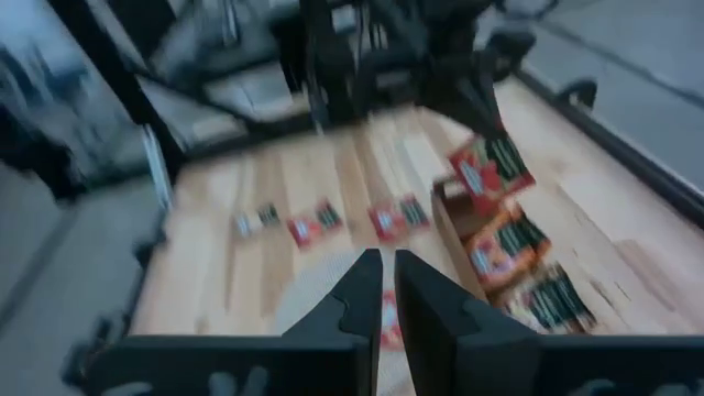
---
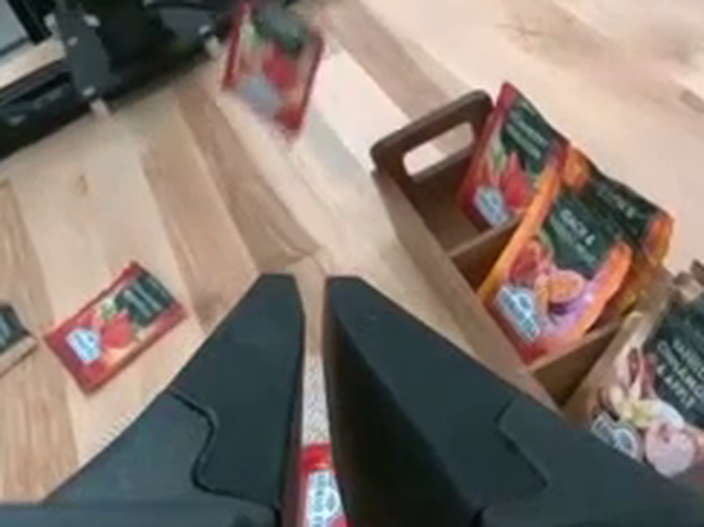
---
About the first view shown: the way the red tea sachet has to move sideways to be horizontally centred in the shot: left.
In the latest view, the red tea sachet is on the left.
